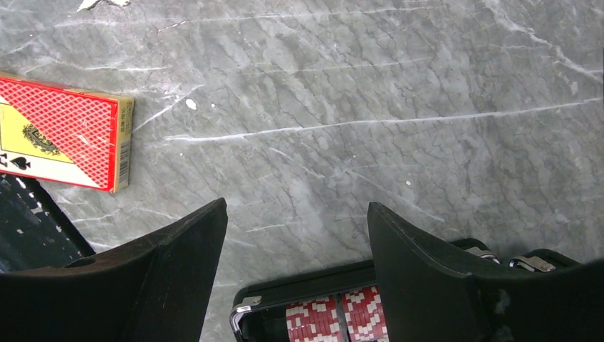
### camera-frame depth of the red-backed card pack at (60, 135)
20.1 centimeters.

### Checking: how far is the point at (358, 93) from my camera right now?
22.0 centimeters.

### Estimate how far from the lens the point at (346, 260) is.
25.9 centimeters.

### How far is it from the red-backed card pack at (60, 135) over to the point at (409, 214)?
25.5 centimeters.

